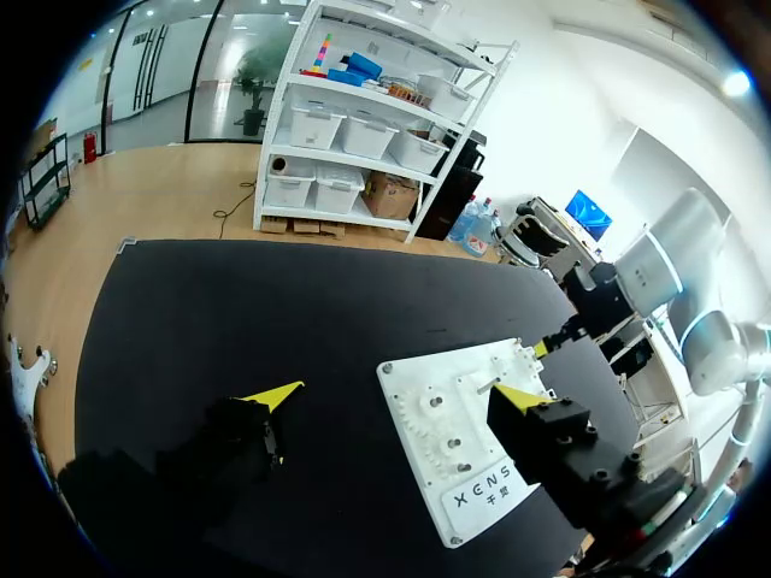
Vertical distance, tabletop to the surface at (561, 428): 22 centimetres
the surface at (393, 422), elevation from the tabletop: 0 centimetres
